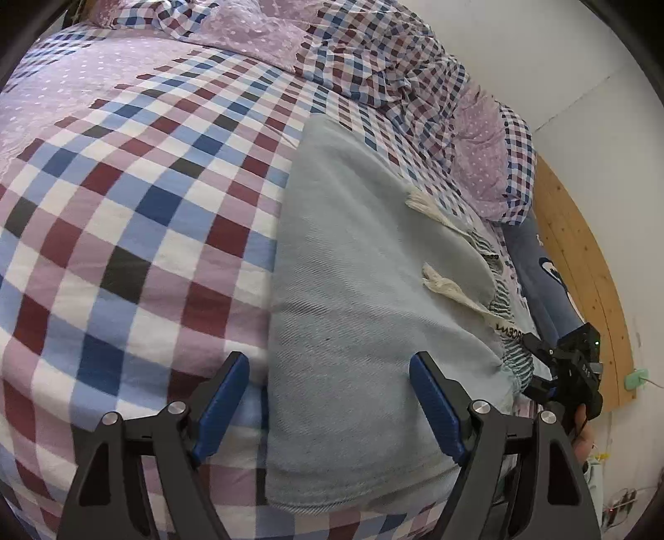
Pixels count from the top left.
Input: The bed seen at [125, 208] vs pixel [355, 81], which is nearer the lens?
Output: the bed seen at [125, 208]
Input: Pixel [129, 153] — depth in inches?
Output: approx. 4.8 in
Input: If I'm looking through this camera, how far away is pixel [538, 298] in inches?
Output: approx. 23.7 in
